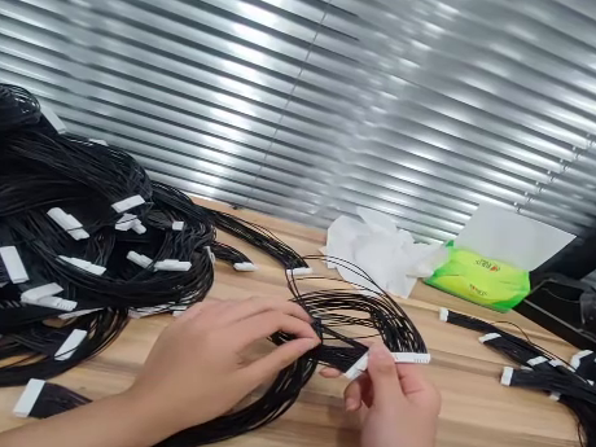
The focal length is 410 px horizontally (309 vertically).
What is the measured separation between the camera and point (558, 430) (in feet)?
1.16

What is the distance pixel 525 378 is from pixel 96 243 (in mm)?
457

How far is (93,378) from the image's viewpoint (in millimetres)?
261

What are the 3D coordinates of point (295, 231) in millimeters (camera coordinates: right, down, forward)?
(-3, 17, 567)

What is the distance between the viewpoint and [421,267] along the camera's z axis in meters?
0.55

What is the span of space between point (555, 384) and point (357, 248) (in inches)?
11.91

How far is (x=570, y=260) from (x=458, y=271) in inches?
10.19

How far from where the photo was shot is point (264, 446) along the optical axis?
0.24 metres

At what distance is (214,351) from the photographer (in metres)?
0.22

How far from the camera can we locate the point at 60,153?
0.34 m

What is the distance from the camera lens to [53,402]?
227mm

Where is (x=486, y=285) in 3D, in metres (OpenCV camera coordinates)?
(0.260, 0.112, 0.546)

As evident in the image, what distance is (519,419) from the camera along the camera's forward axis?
0.36m

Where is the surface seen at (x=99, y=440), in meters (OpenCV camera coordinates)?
(-0.105, 0.148, 0.185)

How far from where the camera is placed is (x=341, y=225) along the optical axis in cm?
55.8
